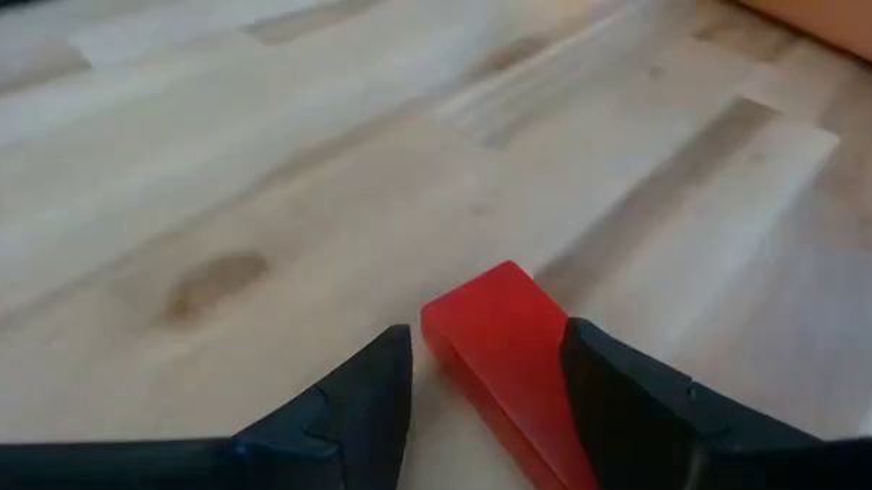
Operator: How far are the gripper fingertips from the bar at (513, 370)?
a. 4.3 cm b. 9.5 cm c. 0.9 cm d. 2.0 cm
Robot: c.
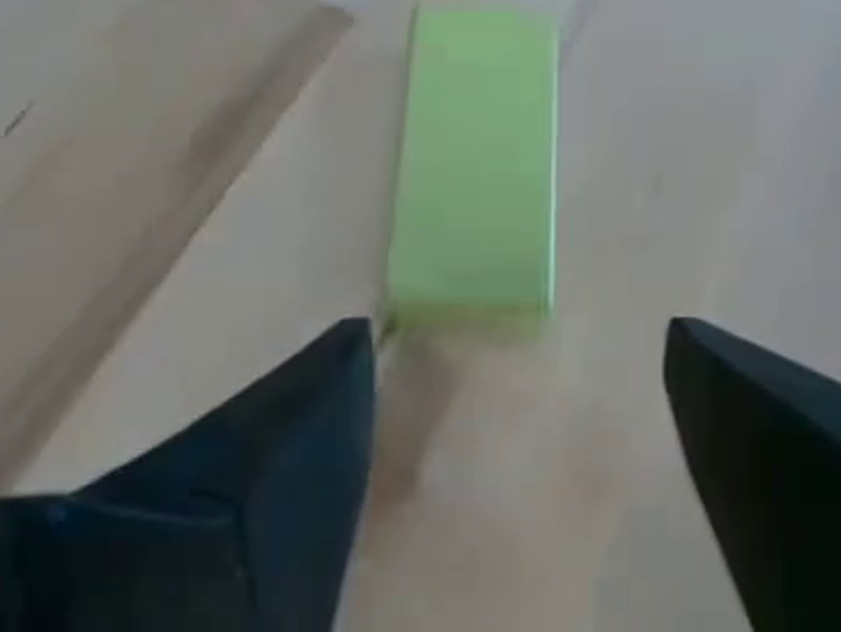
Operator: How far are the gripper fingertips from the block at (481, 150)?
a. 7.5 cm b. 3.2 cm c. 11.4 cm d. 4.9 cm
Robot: d.
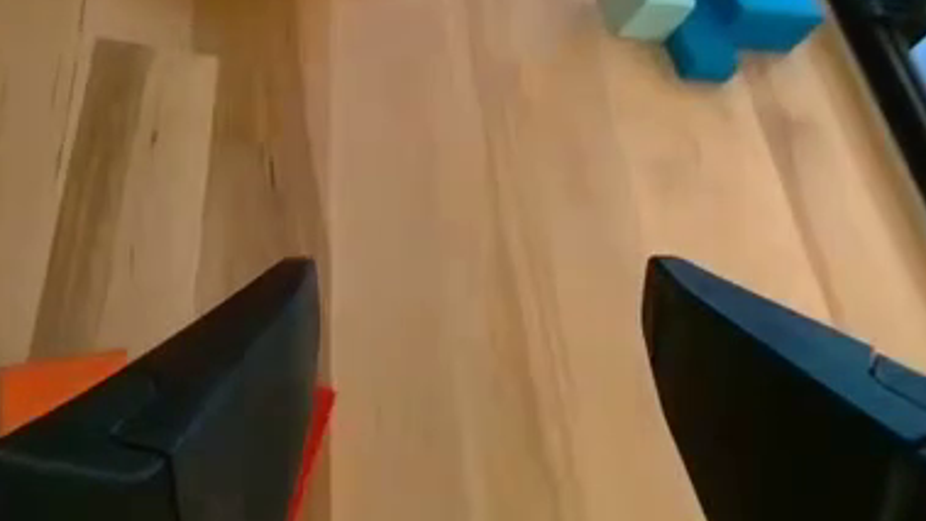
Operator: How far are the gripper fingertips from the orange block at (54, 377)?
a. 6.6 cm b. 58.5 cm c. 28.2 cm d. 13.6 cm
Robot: d.
